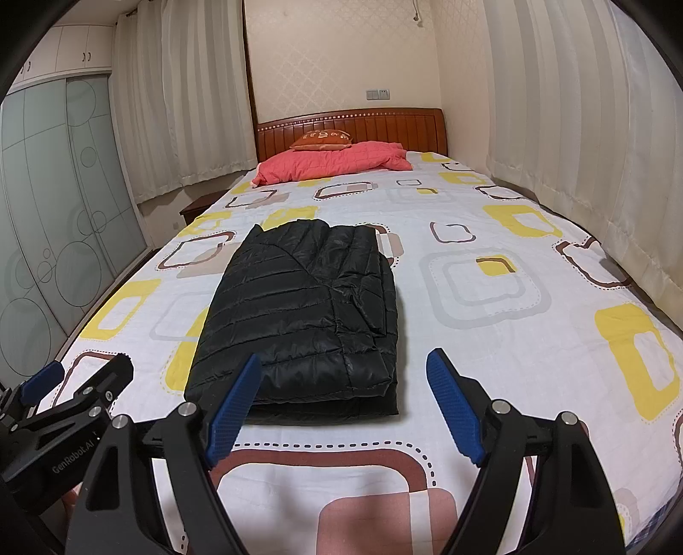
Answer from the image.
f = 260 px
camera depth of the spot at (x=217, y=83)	49.5 in.
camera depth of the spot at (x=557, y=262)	17.3 in.
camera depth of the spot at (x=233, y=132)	58.5 in.
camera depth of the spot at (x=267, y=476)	8.3 in.
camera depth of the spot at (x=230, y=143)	60.2 in.
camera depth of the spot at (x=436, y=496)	7.1 in.
